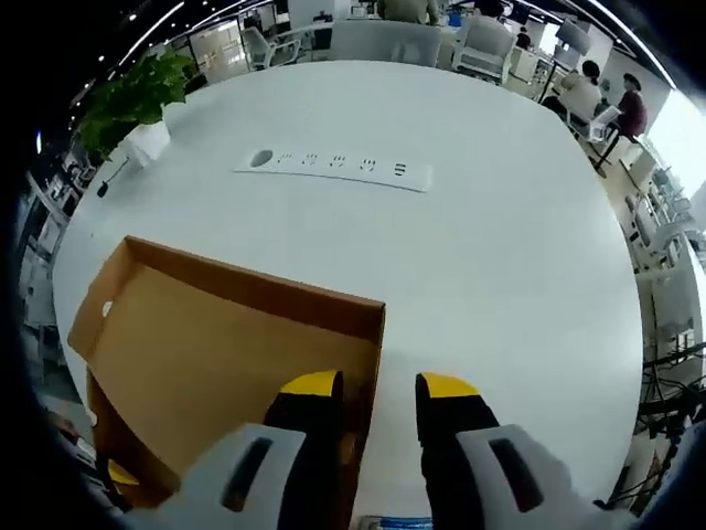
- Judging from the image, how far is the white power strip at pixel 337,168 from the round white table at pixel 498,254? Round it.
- Approximately 9in
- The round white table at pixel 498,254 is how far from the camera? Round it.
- Approximately 9in
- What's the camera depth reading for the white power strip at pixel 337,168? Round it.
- Approximately 11in
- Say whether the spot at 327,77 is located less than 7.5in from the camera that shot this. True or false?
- False
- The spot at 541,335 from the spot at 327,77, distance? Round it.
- Approximately 28in
